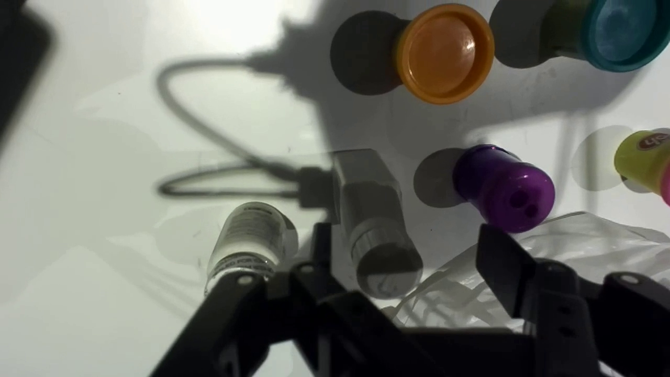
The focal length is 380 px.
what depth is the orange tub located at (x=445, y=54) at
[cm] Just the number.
21

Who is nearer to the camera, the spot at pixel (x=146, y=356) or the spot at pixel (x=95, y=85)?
spot at pixel (x=95, y=85)

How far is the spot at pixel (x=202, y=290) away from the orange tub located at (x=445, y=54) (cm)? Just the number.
25

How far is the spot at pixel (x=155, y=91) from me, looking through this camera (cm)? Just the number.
25

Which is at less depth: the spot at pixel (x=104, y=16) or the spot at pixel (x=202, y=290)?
spot at pixel (x=104, y=16)

